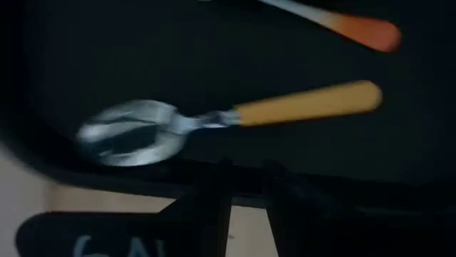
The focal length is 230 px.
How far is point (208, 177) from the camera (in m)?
0.082
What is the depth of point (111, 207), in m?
0.174
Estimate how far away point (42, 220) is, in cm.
3.4
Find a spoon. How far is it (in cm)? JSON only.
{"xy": [132, 135], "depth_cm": 15.3}
